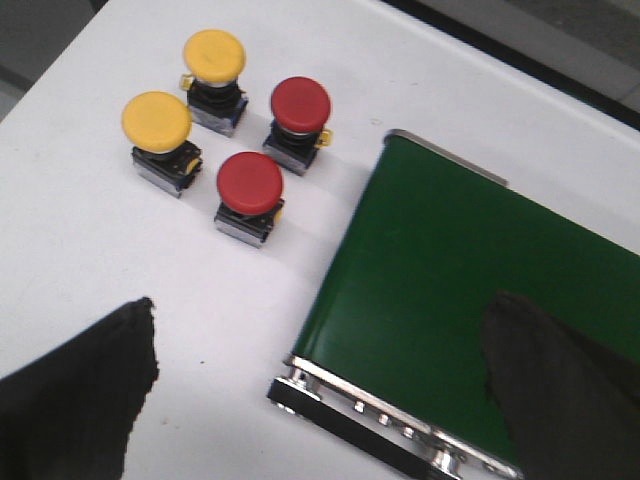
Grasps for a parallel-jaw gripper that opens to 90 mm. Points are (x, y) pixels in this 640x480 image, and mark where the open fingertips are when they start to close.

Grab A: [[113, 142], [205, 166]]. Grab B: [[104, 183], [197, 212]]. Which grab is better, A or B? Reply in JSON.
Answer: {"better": "A", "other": "misses"}

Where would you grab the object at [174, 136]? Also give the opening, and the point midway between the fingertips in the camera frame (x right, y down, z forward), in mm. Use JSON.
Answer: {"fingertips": [[114, 155], [211, 133]], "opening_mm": 60, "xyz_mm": [-98, -46, 308]}

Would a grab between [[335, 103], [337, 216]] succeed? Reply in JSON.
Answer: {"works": false, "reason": "slips"}

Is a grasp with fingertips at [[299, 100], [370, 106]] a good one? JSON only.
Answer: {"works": false, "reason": "finger_hits_object"}

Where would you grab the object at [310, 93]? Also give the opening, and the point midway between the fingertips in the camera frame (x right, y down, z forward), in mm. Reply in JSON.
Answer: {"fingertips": [[251, 116], [339, 137]], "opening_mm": 60, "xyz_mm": [-17, -60, 327]}

